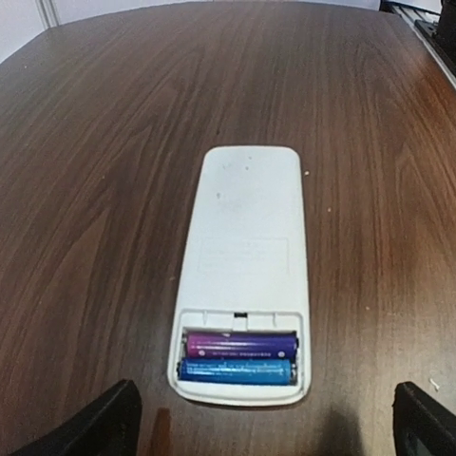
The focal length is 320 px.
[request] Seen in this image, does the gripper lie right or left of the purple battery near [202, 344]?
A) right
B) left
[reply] A) right
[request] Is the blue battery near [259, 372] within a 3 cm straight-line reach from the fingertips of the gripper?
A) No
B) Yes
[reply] B) Yes
